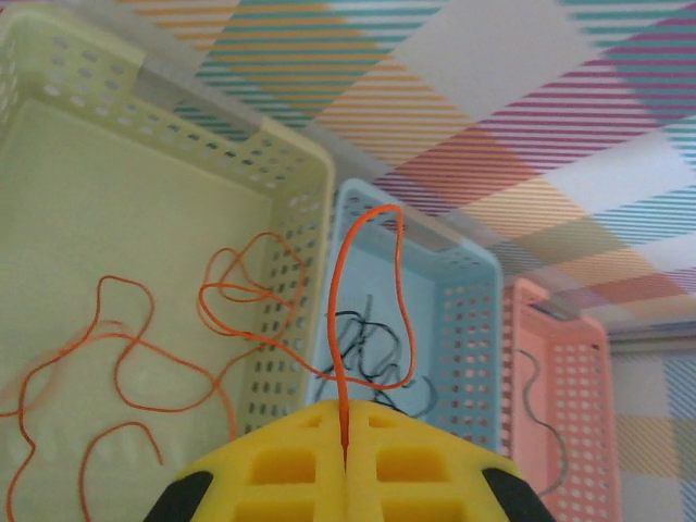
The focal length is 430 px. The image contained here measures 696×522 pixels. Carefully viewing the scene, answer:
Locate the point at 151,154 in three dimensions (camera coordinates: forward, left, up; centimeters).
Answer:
(32.2, 14.4, 8.2)

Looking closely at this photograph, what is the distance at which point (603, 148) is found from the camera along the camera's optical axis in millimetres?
317

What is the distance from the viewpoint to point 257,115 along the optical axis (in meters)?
0.294

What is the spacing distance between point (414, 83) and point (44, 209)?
25.7 centimetres

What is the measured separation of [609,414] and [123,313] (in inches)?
21.67

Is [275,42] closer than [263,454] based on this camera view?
No

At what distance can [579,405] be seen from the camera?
1.793 ft

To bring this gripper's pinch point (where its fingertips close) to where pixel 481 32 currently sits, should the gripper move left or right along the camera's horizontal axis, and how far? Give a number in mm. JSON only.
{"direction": "right", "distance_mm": 79}

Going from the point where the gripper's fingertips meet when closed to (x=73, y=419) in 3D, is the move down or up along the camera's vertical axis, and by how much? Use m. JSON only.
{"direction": "down", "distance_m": 0.061}

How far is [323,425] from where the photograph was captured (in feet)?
0.257

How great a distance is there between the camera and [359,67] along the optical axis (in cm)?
28.0

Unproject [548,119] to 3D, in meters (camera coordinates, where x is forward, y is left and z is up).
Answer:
(0.298, -0.145, 0.101)

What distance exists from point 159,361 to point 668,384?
76.5 cm

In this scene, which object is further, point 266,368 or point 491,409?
point 491,409

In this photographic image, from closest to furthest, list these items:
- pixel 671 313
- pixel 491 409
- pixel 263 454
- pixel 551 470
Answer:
pixel 263 454 → pixel 491 409 → pixel 551 470 → pixel 671 313

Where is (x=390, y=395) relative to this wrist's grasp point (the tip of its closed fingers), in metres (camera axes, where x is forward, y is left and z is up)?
(0.324, -0.047, -0.095)

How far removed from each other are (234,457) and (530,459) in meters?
0.570

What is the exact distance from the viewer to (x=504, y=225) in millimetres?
444

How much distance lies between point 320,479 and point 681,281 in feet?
1.995

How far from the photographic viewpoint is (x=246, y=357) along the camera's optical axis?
0.334 metres

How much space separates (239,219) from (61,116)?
0.141 m

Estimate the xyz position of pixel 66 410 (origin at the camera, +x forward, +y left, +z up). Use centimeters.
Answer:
(25.9, 16.8, -9.1)

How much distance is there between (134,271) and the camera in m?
0.299

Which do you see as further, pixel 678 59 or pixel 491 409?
pixel 491 409

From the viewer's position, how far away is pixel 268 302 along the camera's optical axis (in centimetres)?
33.7

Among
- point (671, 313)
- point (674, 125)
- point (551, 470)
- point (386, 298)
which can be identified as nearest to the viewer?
point (674, 125)

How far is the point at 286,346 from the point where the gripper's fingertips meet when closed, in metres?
0.213
